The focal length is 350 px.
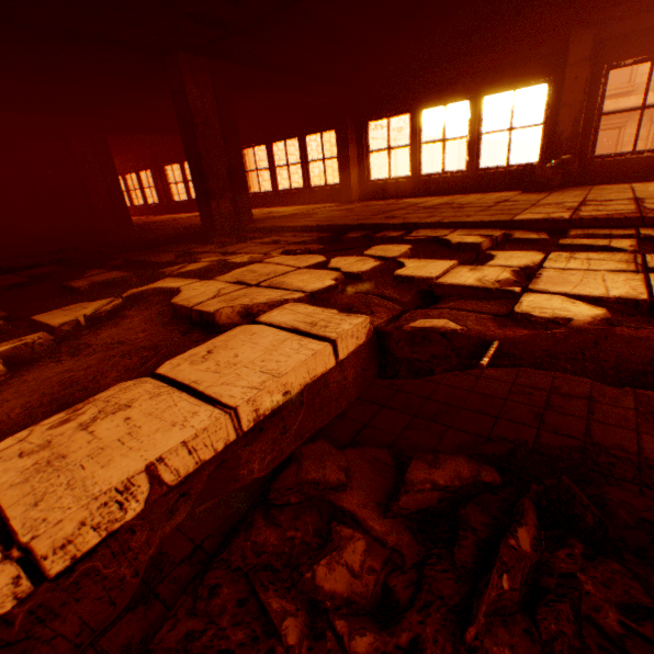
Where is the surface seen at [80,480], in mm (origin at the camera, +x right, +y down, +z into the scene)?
(-614, 383, 863)

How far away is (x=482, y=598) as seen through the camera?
215 cm

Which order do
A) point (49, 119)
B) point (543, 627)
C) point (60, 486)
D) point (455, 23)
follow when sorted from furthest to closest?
point (49, 119) → point (455, 23) → point (543, 627) → point (60, 486)

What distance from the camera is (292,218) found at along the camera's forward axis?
7.07 m

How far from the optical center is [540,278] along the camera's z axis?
221 cm

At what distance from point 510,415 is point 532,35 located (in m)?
6.83

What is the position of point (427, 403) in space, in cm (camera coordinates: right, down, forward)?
(170, 131, 594)

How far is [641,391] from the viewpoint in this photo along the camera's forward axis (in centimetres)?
567

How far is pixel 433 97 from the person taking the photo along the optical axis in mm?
8166

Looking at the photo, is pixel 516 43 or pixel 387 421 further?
pixel 516 43

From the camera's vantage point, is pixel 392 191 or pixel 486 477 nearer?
pixel 486 477

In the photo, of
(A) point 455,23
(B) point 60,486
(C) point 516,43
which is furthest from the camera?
(C) point 516,43

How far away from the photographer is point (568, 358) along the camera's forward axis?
1.76 metres

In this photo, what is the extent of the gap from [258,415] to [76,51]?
659 cm

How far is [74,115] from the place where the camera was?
27.7ft

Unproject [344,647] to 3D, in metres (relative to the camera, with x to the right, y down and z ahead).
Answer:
(0.12, 2.32, 2.47)

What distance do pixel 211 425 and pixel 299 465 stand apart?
2.56 m

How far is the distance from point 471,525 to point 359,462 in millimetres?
1285

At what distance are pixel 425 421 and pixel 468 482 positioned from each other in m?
2.29

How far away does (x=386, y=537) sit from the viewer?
312cm

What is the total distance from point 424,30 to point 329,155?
62884mm

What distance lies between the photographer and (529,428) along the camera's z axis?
512 centimetres

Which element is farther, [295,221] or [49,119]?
[49,119]
